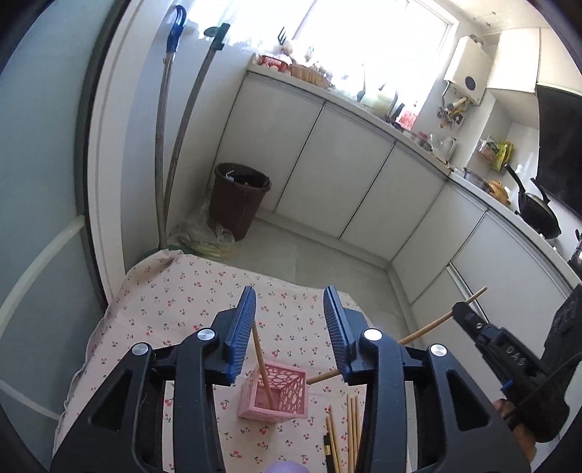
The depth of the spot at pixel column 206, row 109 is 69.5 centimeters.
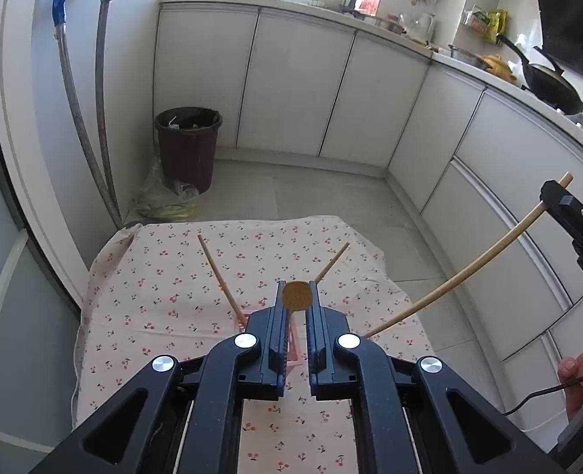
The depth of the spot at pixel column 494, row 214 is 70.3 centimeters.
